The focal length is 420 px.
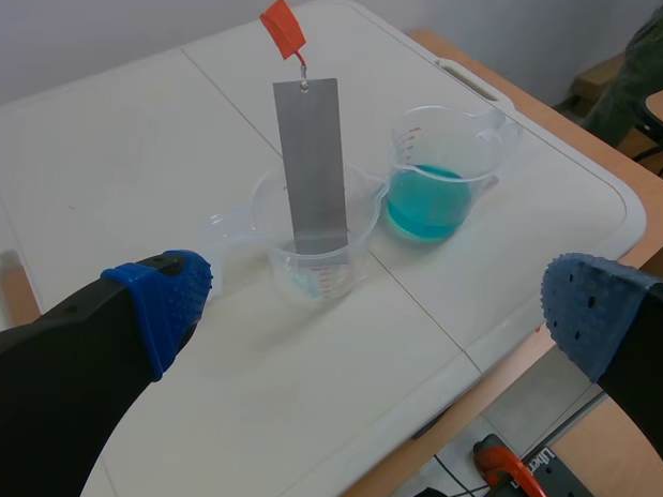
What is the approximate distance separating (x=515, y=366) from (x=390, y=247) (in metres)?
0.29

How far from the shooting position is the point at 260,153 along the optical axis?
0.46 meters

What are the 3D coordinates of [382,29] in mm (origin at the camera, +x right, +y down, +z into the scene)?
(75, -322, 621)

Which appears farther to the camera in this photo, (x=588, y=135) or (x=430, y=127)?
(x=588, y=135)

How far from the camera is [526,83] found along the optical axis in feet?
4.79

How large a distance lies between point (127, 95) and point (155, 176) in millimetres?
148

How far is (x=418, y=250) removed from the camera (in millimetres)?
394

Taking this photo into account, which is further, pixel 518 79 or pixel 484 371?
pixel 518 79

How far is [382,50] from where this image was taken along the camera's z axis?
1.931 feet

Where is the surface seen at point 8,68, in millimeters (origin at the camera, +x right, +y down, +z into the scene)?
(-454, -254, 598)

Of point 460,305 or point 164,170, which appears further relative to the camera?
point 164,170

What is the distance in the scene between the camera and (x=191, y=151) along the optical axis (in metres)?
0.46

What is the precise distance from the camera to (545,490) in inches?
17.77

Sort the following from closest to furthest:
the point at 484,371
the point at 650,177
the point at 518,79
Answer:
the point at 484,371
the point at 650,177
the point at 518,79

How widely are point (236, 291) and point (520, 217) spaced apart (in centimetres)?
28.4

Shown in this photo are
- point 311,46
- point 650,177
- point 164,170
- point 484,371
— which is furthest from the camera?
point 650,177

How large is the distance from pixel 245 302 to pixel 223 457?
0.402 feet

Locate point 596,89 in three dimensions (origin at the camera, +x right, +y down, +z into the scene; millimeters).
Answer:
(1051, -634, 1655)

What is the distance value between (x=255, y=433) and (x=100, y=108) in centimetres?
42.0

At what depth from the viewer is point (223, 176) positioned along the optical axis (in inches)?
17.50

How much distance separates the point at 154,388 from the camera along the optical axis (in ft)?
1.04

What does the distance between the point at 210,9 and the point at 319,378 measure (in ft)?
2.20

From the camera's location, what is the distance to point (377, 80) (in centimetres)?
54.7
